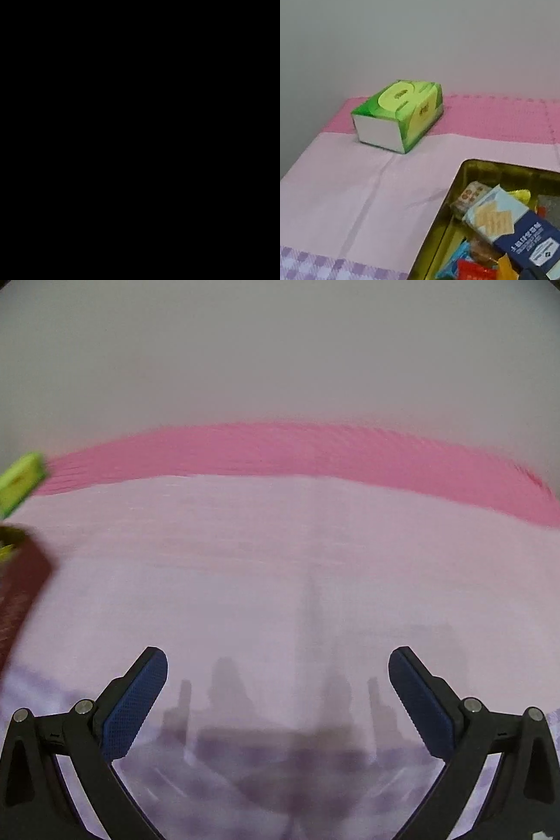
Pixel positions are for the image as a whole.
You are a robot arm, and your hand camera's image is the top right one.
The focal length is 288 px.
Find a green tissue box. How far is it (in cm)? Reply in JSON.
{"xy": [399, 114], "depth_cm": 40.7}
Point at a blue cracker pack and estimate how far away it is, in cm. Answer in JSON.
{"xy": [523, 236], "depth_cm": 24.4}
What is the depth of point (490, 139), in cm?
43.0
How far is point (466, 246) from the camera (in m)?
0.270
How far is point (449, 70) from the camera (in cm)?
52.2
